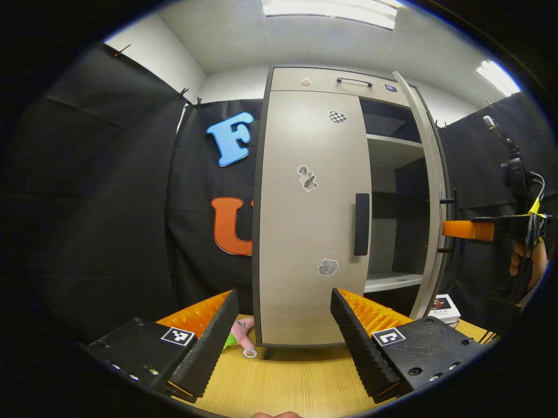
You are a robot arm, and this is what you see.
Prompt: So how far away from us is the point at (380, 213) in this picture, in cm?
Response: ~64.0 cm

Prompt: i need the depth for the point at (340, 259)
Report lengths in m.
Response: ~0.365 m

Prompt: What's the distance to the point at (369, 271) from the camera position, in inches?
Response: ~25.5 in

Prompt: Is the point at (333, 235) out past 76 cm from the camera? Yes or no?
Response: no

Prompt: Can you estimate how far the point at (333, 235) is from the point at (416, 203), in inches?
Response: ~15.0 in

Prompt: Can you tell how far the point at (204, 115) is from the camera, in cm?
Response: ~87.7 cm

